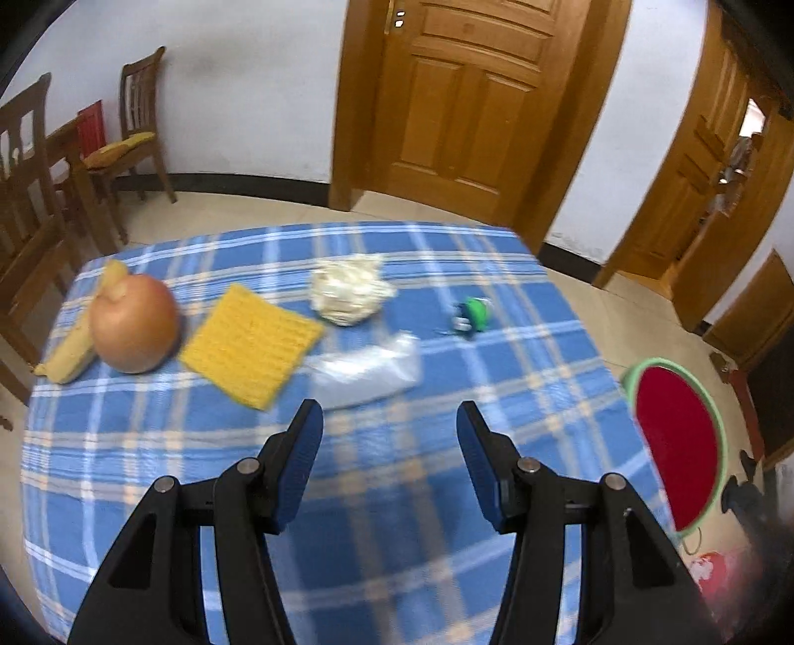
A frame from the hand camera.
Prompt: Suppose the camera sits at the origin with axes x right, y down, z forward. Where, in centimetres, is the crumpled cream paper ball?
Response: (-2.8, -2.5, 20.0)

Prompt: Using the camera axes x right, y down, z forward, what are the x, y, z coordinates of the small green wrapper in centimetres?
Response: (6.2, -1.2, 23.3)

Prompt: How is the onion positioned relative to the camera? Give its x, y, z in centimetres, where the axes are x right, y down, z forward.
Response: (-16.4, 0.1, 14.1)

